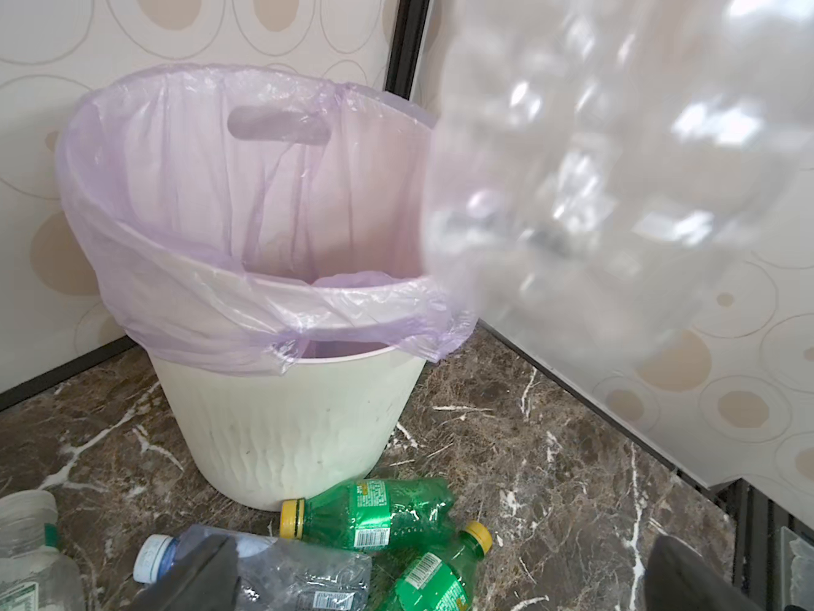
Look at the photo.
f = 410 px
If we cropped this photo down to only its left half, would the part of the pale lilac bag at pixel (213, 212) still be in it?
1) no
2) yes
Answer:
2
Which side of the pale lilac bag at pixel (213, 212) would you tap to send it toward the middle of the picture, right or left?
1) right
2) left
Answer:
2
